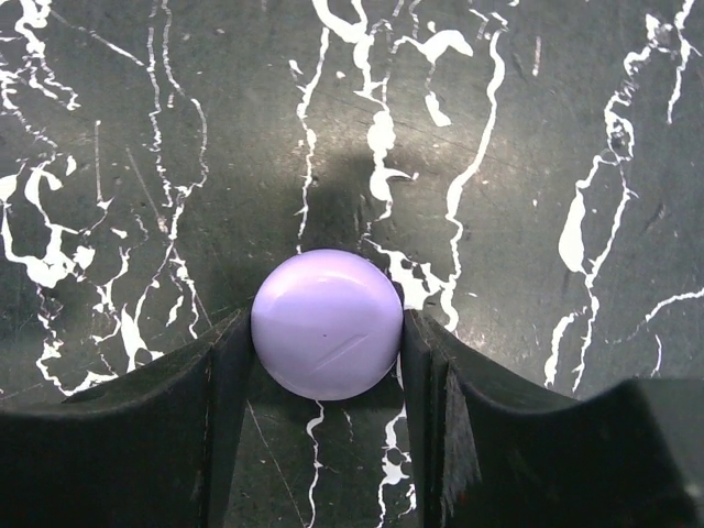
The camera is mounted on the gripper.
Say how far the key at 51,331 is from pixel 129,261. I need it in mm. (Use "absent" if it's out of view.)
absent

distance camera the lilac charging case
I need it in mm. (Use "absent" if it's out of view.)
about 133 millimeters

